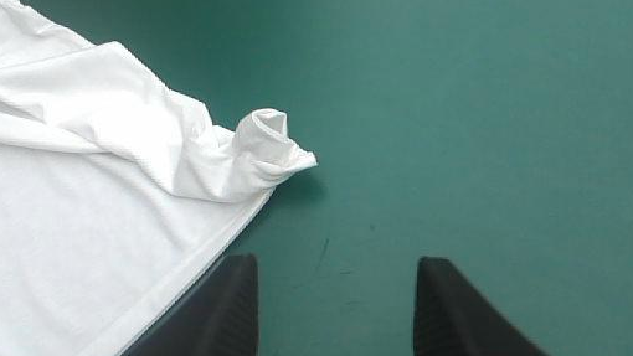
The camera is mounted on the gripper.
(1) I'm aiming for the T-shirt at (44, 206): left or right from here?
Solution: left
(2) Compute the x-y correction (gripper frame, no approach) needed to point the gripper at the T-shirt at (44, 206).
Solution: left 22.5 cm / down 14.7 cm
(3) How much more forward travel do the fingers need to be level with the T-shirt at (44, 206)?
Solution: ~32.9 cm
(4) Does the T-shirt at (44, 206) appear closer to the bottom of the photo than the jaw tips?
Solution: no
